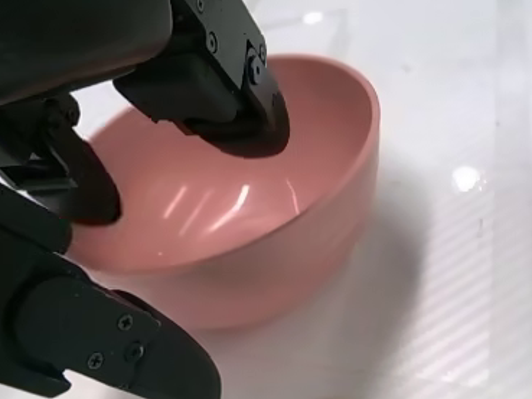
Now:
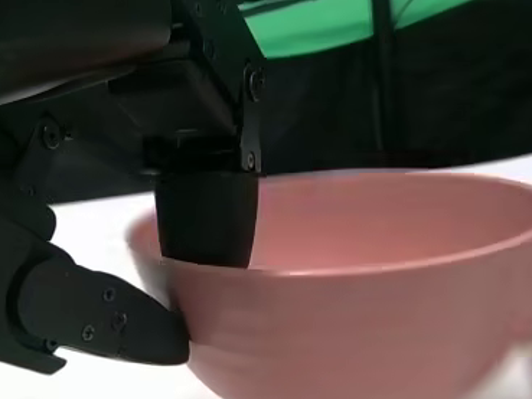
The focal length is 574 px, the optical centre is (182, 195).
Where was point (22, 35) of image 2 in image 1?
on the gripper
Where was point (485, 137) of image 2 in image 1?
out of view
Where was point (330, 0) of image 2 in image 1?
out of view
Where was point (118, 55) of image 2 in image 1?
on the gripper
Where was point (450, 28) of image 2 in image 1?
out of view
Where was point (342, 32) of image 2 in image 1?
out of view
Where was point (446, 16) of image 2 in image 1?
out of view
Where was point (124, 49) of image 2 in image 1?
on the gripper
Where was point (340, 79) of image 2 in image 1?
out of view
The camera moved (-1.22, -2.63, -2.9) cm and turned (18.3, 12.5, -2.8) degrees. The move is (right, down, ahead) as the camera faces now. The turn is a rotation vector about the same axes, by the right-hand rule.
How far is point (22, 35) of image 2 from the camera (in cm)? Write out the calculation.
Match in image 1: it moves with the camera, so can't triangulate
Estimated depth ≈ 6.5 cm
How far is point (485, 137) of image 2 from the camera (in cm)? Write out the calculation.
Match in image 1: out of view, so can't triangulate
Estimated depth ≈ 72.7 cm
